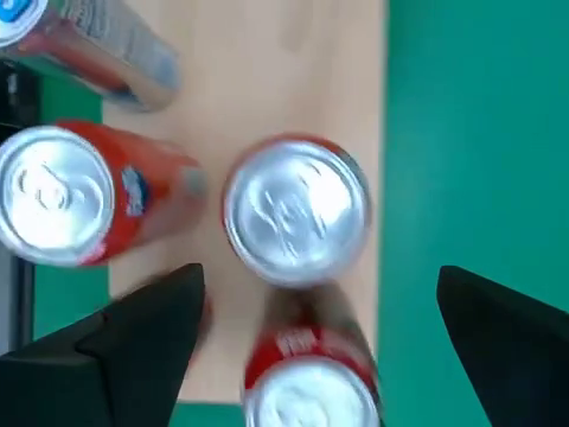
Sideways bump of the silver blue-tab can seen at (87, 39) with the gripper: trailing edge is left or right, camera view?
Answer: right
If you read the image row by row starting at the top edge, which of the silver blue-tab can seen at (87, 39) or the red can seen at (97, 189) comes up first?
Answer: the silver blue-tab can
